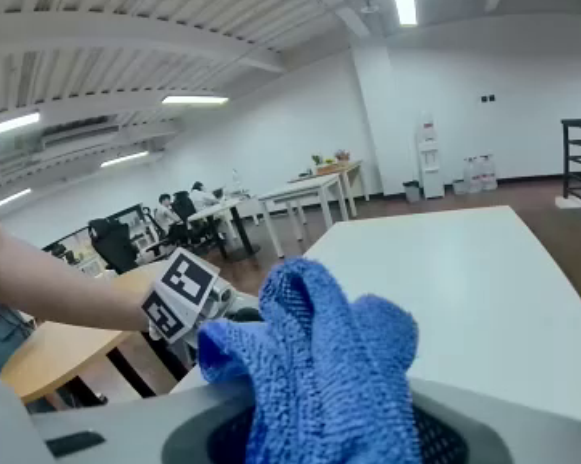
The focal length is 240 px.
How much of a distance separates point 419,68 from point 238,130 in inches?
140.79

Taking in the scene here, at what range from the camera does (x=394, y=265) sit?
502mm

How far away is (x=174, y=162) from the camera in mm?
5994

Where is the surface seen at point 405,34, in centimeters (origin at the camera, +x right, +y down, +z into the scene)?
(163.4, -315.4, 293.2)

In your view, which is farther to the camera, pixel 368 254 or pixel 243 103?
pixel 243 103

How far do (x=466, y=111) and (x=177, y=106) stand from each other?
557.6cm

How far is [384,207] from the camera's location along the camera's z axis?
11.881 ft

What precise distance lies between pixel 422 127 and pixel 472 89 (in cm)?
100.4

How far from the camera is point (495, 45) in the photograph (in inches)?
89.00

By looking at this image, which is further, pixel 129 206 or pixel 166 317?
pixel 129 206

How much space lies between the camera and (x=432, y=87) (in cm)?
302.1

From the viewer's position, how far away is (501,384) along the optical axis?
16.9 centimetres

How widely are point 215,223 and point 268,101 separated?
8.152 feet

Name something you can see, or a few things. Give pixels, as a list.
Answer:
- blue cloth (323, 421)

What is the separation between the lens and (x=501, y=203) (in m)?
2.351

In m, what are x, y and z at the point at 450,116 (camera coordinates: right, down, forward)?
(2.377, -1.851, 3.033)

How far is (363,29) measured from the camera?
9.514 feet

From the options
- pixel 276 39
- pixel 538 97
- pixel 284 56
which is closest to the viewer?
pixel 538 97
